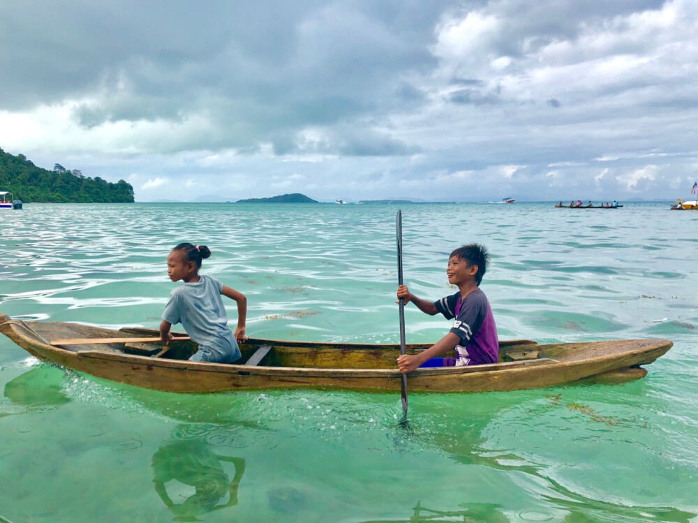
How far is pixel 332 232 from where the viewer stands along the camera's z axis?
1220 inches

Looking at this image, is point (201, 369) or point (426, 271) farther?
point (426, 271)

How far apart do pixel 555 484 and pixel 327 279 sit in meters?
9.39

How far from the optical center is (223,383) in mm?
4895

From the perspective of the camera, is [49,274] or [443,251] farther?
[443,251]

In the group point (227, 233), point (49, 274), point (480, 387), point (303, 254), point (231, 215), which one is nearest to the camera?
point (480, 387)

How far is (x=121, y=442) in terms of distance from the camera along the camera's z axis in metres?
4.20

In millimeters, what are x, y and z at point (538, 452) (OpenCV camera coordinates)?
(1644, 1653, 4043)

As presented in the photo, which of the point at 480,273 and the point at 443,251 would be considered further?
the point at 443,251

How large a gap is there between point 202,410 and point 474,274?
10.2ft

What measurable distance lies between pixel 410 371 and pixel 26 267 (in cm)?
1341

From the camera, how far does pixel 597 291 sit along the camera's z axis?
11.0 metres

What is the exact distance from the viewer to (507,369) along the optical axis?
15.6 ft

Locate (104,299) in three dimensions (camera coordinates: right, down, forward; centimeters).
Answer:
(-523, 82, 997)

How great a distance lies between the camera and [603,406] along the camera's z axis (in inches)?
192

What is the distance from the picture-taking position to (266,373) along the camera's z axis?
188 inches

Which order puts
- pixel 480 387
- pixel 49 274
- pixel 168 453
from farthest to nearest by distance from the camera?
1. pixel 49 274
2. pixel 480 387
3. pixel 168 453

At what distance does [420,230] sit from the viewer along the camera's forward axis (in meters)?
33.3

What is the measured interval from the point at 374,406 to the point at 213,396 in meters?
1.72

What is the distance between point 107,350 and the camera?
5957mm

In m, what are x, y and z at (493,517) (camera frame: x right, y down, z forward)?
(0.98, 1.73, 3.16)

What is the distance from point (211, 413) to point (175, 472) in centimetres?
104

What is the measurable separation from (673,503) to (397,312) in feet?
20.2
